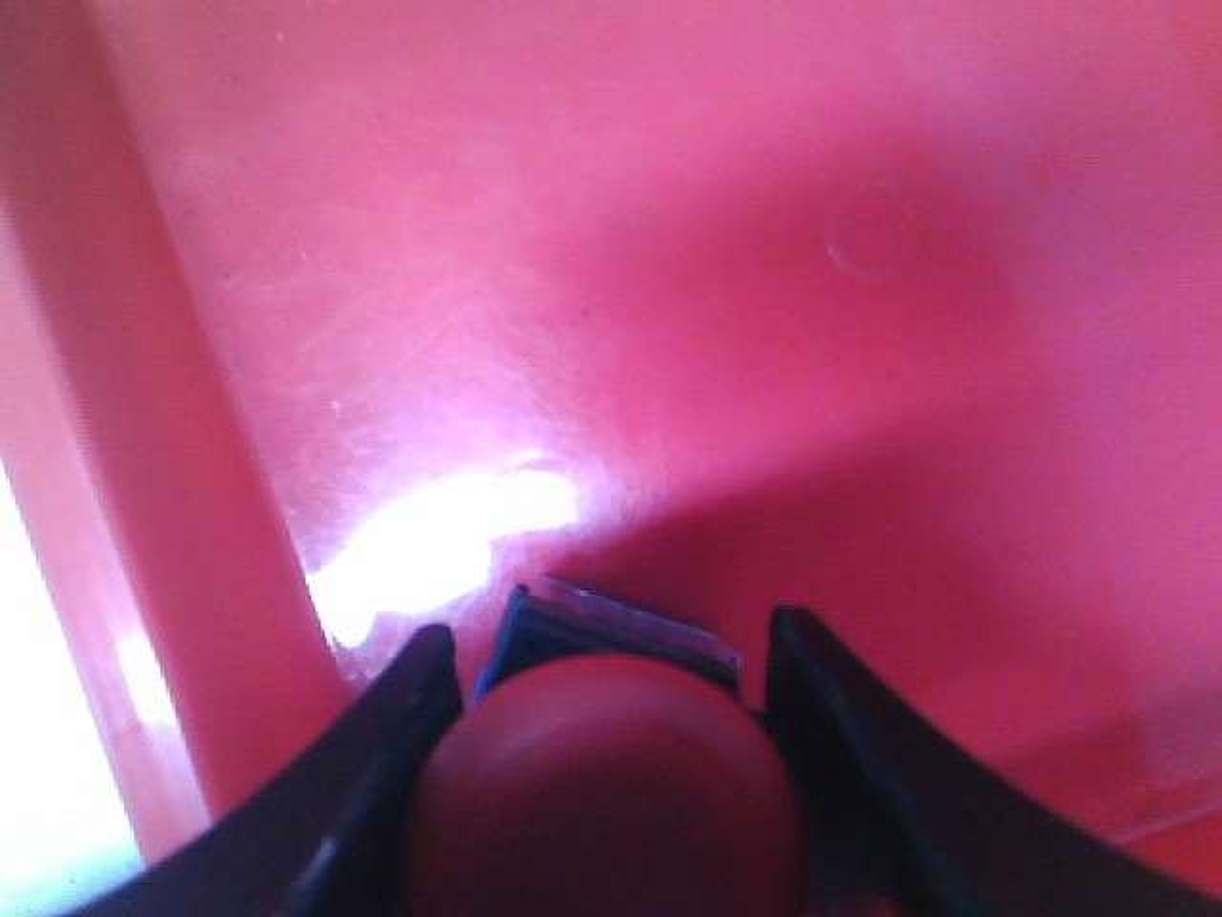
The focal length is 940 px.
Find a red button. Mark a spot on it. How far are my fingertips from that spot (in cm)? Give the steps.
Where the fingertips would meet: pixel (629, 694), depth ≈ 11.7 cm
Red button: pixel (608, 782), depth ≈ 8.3 cm
Ahead = object depth − fingertip depth = 8.3 − 11.7 = -3.4 cm
Right of the fingertips ≈ -0.3 cm
Down from the fingertips ≈ -0.2 cm
Distance = √(ahead² + right² + down²) = √((-3.4)² + (-0.3)² + (-0.2)²) = 3.4 cm
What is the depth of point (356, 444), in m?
0.165
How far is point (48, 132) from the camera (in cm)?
15.4
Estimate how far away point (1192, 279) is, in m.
0.160
